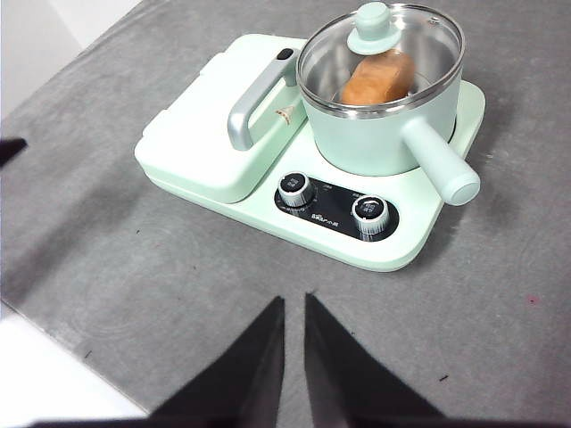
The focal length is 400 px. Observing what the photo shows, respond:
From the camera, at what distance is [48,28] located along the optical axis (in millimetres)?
1346

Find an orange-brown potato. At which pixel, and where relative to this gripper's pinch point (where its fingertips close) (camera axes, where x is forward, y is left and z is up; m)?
(378, 77), offset (0.253, -0.079, 0.156)

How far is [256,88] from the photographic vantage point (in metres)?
0.432

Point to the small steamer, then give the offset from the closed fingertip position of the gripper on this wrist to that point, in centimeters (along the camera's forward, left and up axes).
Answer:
(380, 135), offset (24.1, -7.8, 10.0)

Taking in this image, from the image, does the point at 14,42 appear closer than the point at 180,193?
No

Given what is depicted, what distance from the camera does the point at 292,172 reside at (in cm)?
41.9

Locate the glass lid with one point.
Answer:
[382, 54]

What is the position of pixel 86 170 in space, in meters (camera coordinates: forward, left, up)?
(0.624, 0.319, 0.065)

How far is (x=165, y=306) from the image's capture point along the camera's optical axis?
0.448 meters

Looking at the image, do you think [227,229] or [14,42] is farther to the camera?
[14,42]

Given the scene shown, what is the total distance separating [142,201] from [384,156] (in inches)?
13.45

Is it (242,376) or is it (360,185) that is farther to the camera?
(360,185)

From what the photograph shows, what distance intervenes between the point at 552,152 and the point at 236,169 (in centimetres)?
34.6

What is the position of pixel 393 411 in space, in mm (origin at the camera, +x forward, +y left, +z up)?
(67, -17, -33)

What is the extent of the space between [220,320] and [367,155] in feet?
0.742

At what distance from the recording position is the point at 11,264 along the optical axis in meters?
0.543

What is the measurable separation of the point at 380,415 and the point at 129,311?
443mm

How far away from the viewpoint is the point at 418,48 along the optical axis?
40.1cm

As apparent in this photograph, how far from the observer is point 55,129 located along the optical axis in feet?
2.337

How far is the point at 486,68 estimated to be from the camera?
545mm
